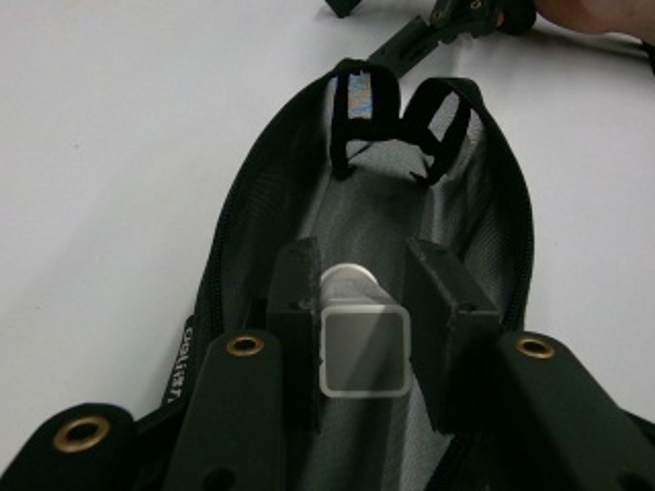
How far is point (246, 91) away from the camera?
278 mm

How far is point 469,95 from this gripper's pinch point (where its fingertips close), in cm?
9.8

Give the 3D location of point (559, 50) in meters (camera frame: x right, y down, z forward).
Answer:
(0.178, -0.150, 0.339)

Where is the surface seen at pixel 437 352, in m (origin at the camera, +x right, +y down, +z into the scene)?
(0.020, 0.020, 0.082)

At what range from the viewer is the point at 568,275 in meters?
0.213

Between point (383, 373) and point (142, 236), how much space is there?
0.507 feet

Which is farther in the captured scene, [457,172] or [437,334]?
[457,172]

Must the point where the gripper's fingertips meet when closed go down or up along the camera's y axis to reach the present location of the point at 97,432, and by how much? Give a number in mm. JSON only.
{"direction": "down", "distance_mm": 18}

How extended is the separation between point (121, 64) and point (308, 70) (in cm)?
12.2

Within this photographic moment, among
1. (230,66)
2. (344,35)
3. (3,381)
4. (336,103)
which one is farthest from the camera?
(344,35)

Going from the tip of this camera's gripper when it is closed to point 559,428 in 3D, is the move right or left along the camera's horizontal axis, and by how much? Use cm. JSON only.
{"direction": "right", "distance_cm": 2.0}

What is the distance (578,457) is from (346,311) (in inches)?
1.91

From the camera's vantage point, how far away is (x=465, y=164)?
202 mm

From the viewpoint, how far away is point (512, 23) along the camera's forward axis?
333 millimetres

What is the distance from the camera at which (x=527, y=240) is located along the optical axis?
0.413ft

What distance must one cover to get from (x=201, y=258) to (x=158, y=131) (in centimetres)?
9.4

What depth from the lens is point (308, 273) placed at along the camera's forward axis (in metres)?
0.090

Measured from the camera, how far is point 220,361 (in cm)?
6.7

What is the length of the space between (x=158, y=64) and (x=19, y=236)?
14.7 cm

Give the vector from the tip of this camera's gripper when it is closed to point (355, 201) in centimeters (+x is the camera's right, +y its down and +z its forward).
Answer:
(0.5, -2.9, 11.3)

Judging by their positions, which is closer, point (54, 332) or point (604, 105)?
point (54, 332)

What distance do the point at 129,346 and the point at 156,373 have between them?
0.65 inches

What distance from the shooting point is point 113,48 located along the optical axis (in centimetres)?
29.6

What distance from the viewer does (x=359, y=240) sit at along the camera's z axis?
0.212 m

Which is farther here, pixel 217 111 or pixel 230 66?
pixel 230 66

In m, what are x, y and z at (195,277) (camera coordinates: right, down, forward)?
(-0.058, 0.014, 0.196)

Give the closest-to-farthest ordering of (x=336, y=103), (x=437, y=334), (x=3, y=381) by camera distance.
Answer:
(x=437, y=334) < (x=3, y=381) < (x=336, y=103)
